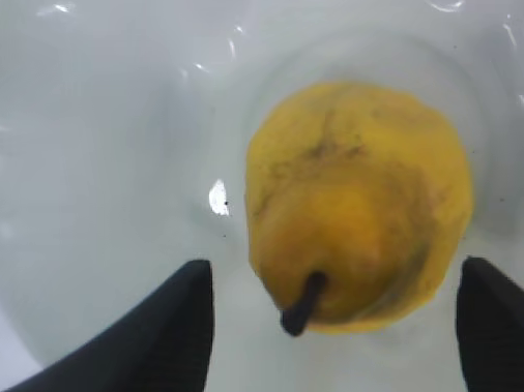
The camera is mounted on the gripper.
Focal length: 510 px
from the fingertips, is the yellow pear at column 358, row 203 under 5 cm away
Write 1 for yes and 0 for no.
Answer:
1
